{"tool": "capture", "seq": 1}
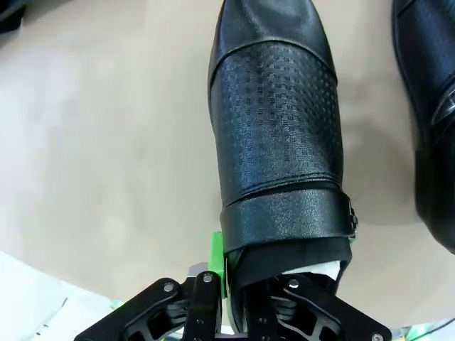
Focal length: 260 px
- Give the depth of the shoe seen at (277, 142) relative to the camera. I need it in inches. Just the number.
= 4.5
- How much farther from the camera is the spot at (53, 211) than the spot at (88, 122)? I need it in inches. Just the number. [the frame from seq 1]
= 2.0
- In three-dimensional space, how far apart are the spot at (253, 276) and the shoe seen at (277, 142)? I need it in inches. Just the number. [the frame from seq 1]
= 2.3
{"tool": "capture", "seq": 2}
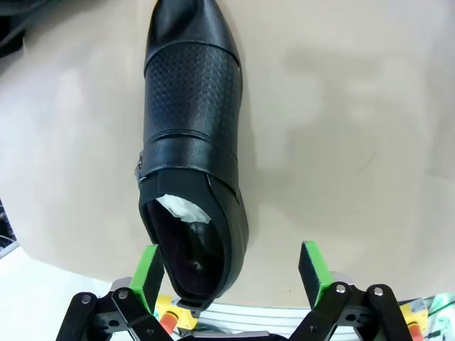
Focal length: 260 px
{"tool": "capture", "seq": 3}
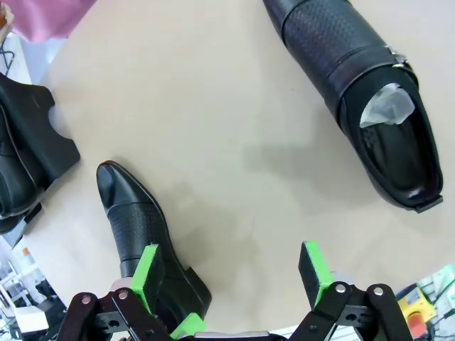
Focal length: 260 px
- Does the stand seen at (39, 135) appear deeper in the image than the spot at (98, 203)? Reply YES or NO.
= NO
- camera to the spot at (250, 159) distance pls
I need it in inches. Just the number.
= 11.8
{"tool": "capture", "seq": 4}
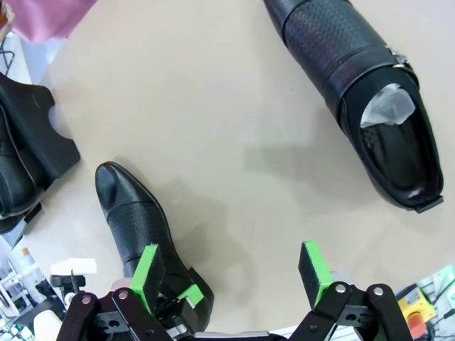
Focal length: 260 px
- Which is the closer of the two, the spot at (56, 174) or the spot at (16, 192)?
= spot at (16, 192)
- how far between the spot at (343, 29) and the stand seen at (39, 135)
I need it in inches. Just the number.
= 16.8
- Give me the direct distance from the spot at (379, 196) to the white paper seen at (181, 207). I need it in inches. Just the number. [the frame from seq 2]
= 7.1
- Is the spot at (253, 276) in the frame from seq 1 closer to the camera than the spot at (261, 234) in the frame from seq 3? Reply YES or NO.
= YES
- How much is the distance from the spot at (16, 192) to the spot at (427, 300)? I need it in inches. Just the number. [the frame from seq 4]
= 28.6
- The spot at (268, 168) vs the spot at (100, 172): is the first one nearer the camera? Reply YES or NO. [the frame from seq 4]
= YES
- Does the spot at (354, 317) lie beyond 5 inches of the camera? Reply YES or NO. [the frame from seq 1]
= NO
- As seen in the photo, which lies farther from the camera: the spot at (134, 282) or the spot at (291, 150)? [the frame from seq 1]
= spot at (134, 282)
